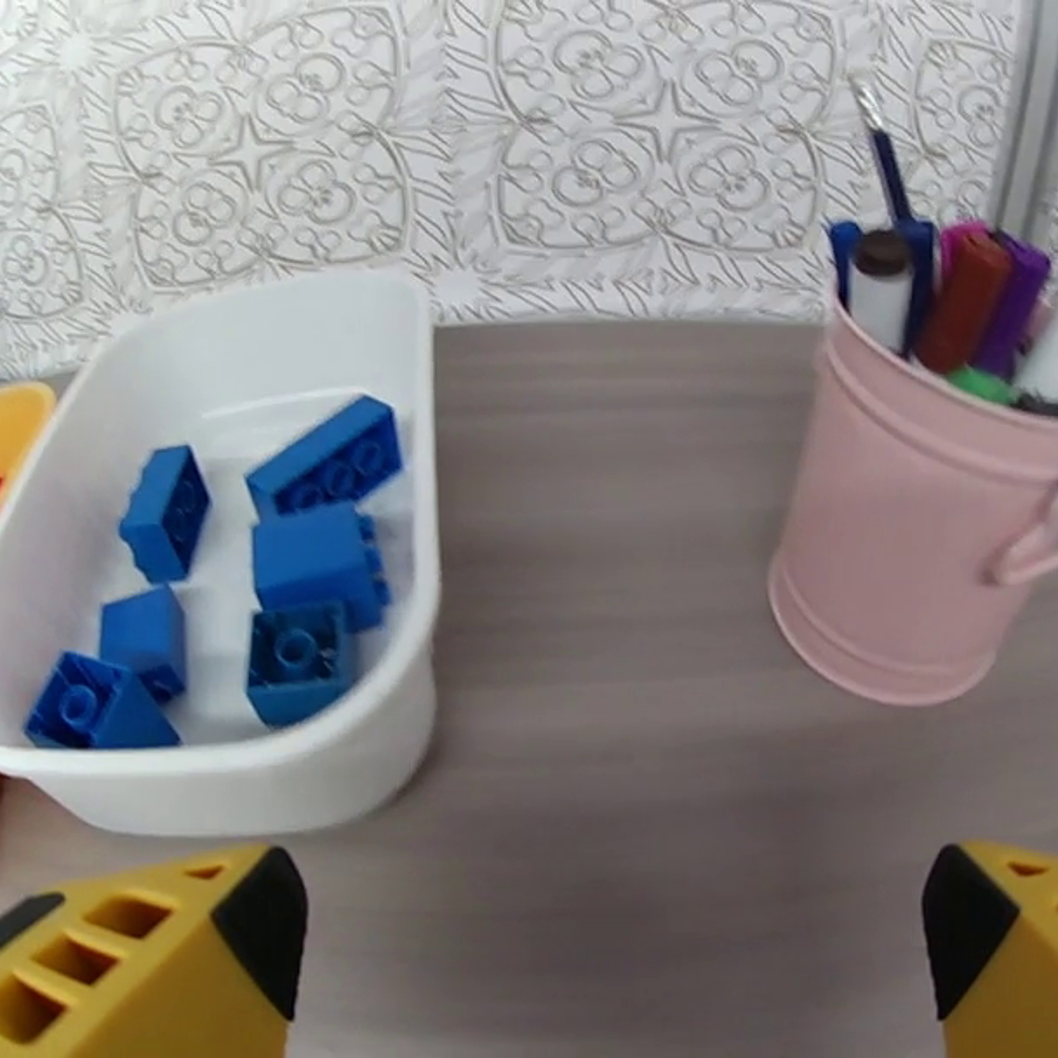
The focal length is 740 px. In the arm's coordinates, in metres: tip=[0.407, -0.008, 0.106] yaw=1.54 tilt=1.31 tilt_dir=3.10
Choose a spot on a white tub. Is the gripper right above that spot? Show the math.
White tub: pixel (234, 373)
Going straight down, the gripper lands at: (633, 1013)
Error right in the image ≈ -0.190 m
Error up in the image ≈ 0.249 m
Image right, in the arm's axes = (cos(yaw), sin(yaw)) = (cos(1.54), sin(1.54)) = (0.031, 1.000)
Image up, in the arm's axes = (-sin(yaw), cos(yaw)) = (-1.000, 0.031)
Move = error right * image right + error up * image up = -0.190 * (0.031, 1.000) + 0.249 * (-1.000, 0.031) = (-0.255, -0.182) m
Target = tip + move = (0.407, -0.008) + (-0.255, -0.182) = (0.152, -0.190) m
Distance to move = sqrt((-0.255)^2 + (-0.182)^2) = 0.313 m
Lined up (within 0.02 m)? 0.313 >= 0.02, so no
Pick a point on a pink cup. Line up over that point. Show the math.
Pink cup: pixel (940, 498)
Going straight down, the gripper lands at: (633, 1013)
Error right in the image ≈ 0.078 m
Error up in the image ≈ 0.101 m
Image right, in the arm's axes = (cos(yaw), sin(yaw)) = (cos(1.54), sin(1.54)) = (0.031, 1.000)
Image up, in the arm's axes = (-sin(yaw), cos(yaw)) = (-1.000, 0.031)
Move = error right * image right + error up * image up = 0.078 * (0.031, 1.000) + 0.101 * (-1.000, 0.031) = (-0.099, 0.081) m
Target = tip + move = (0.407, -0.008) + (-0.099, 0.081) = (0.308, 0.073) m
Distance to move = sqrt((-0.099)^2 + 0.081^2) = 0.128 m
Lined up before the move (within 0.02 m)? 0.128 >= 0.02, so no
